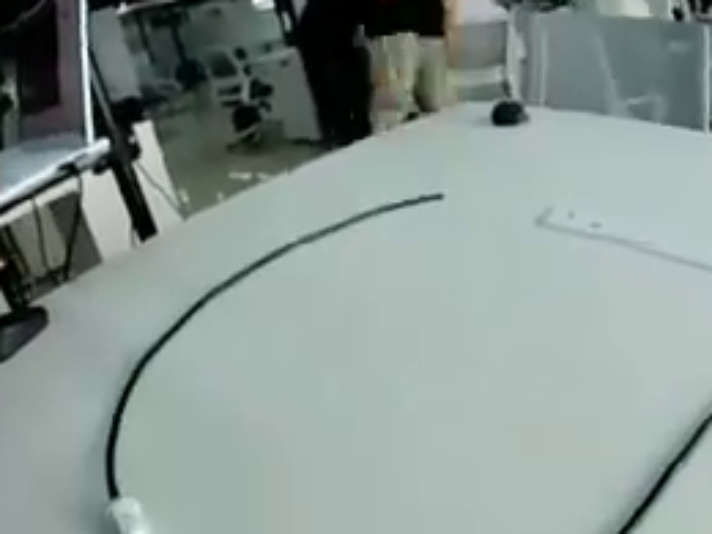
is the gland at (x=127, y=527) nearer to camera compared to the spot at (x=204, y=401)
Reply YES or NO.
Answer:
YES.
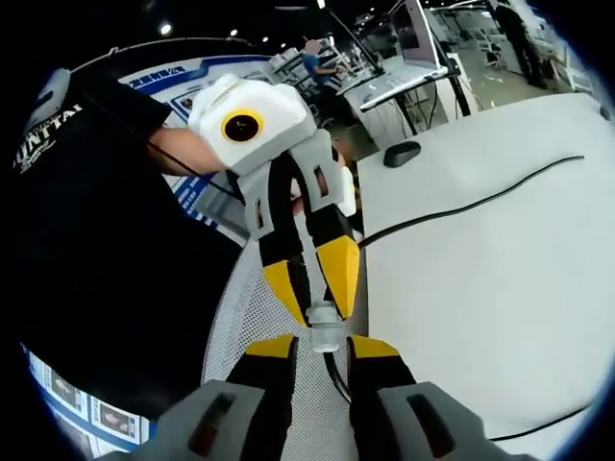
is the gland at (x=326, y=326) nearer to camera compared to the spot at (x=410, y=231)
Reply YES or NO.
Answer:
YES.
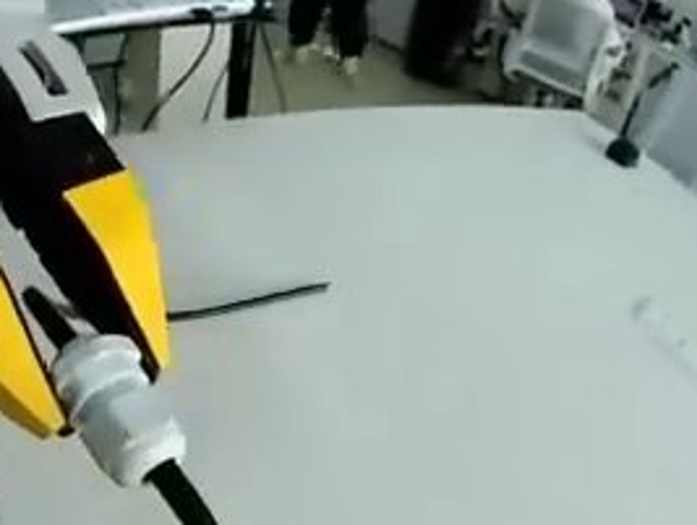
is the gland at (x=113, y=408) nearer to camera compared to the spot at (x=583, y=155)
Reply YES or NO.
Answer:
YES.
